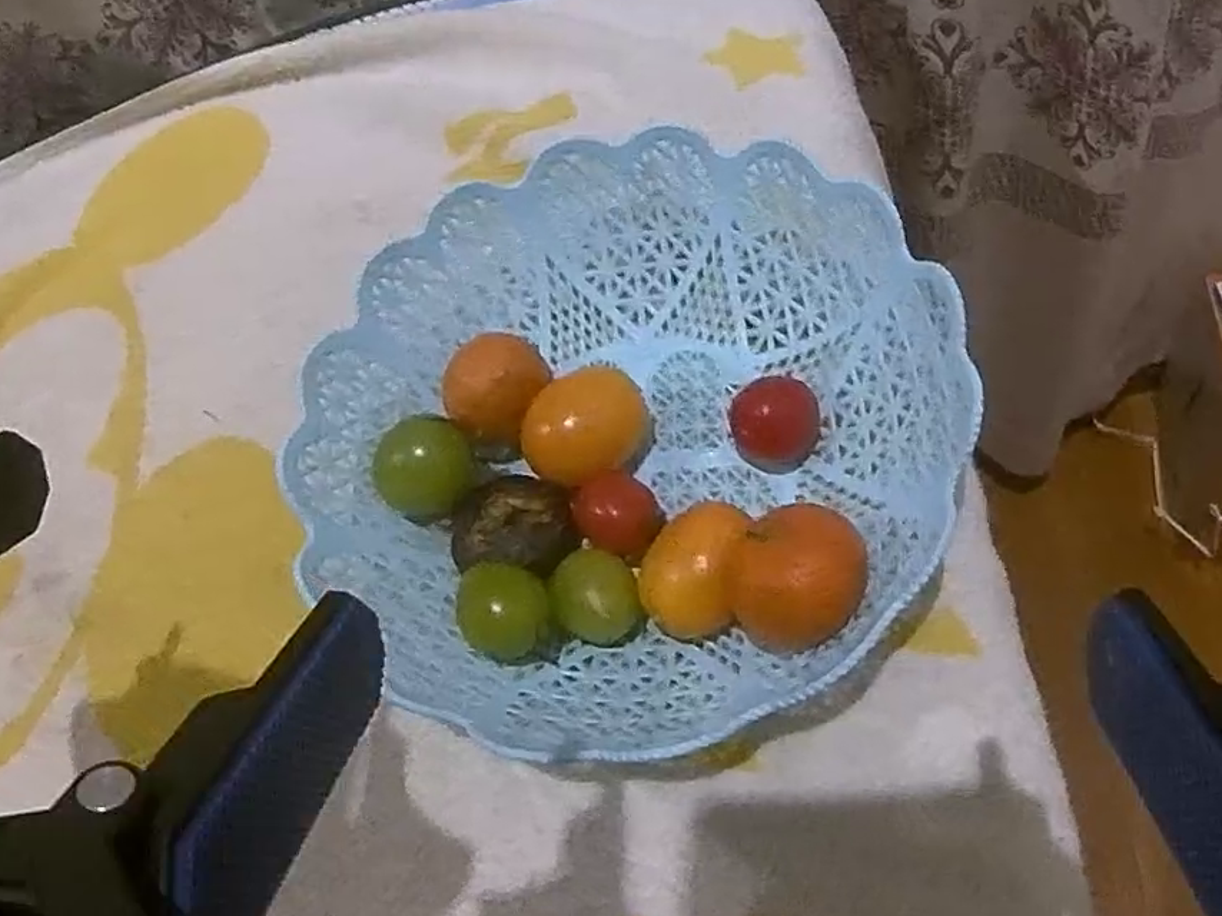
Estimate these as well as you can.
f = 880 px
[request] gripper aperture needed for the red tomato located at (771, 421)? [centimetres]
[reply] 2.9
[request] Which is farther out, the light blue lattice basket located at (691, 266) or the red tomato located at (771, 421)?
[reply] light blue lattice basket
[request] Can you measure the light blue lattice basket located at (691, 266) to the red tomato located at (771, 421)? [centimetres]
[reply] 7.6
